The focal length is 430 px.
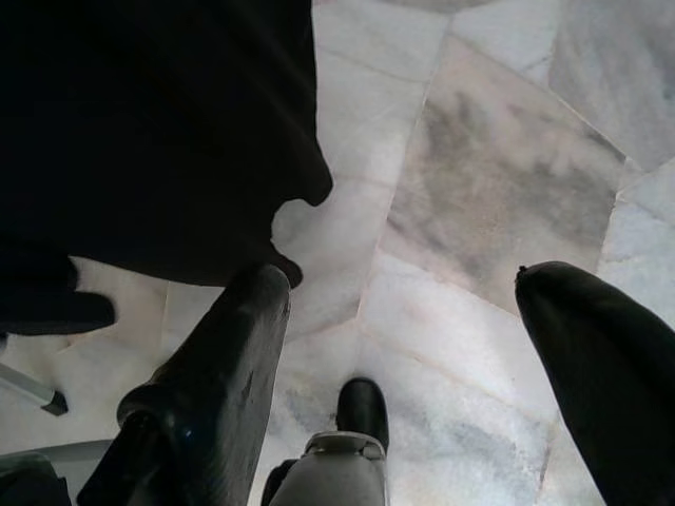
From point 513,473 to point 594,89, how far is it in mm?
576

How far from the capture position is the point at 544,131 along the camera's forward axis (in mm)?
642

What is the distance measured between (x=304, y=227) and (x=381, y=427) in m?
0.305

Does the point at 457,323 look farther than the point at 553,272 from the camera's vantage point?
Yes

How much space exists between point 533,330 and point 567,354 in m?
0.013

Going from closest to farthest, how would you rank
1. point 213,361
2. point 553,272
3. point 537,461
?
point 213,361 < point 553,272 < point 537,461

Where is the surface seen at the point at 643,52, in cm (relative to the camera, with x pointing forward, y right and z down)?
(64.7, 46.4, -30.0)

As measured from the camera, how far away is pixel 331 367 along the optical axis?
2.023 feet

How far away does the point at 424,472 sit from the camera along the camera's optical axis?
59.1 cm

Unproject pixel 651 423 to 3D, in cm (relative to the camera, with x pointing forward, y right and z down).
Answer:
(6.5, 4.8, 2.7)

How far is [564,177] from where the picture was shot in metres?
0.631

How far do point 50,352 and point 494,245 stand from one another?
693mm

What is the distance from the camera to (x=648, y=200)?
61.8 cm

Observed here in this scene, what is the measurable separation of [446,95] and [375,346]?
1.310ft

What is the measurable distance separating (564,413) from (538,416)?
589mm

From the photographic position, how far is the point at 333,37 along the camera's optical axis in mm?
690

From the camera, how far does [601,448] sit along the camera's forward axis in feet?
0.245

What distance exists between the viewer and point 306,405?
0.612 meters

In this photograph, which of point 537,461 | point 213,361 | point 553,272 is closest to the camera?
point 213,361

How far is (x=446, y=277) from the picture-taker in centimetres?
62.3

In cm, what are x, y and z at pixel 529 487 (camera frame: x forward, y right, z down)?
(58.0, 26.2, 32.7)

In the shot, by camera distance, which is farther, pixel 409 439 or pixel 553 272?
pixel 409 439

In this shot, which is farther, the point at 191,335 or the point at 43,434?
the point at 43,434
